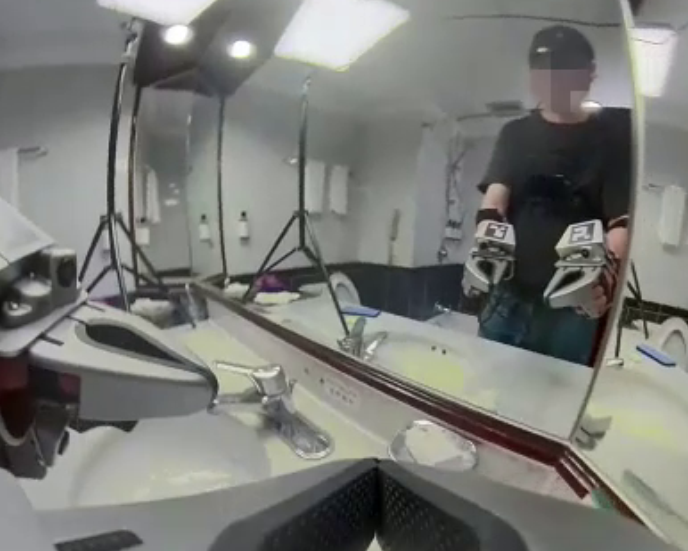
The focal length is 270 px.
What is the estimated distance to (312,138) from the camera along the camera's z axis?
1929mm

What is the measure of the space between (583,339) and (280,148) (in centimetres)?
194.7

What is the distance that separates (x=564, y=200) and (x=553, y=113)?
0.879 ft

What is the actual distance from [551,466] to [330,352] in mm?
386

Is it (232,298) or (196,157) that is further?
(196,157)

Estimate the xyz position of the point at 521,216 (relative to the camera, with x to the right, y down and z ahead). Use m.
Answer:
(0.548, -0.205, 0.739)

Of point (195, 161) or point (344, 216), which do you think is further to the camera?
point (344, 216)

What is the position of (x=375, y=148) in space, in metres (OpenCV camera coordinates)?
(0.233, -1.042, 2.137)

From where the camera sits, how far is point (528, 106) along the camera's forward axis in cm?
167.0

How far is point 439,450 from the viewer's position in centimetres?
27.1

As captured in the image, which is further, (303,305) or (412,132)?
(412,132)

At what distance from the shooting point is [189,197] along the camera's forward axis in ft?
5.011

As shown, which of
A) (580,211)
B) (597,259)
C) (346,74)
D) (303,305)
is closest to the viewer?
(597,259)

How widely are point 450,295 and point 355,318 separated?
1.746 meters

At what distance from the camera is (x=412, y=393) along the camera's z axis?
34.4 cm

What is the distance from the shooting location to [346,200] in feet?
7.210

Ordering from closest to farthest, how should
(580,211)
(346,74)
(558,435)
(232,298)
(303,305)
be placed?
(558,435), (580,211), (232,298), (303,305), (346,74)

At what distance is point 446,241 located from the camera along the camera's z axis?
232.2cm

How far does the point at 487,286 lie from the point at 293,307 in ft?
3.134

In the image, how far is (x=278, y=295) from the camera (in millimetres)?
1416

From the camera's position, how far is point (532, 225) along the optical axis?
0.714m

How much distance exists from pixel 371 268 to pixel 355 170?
2.719ft

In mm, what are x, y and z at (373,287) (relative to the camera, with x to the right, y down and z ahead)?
(250, 104, 2288)
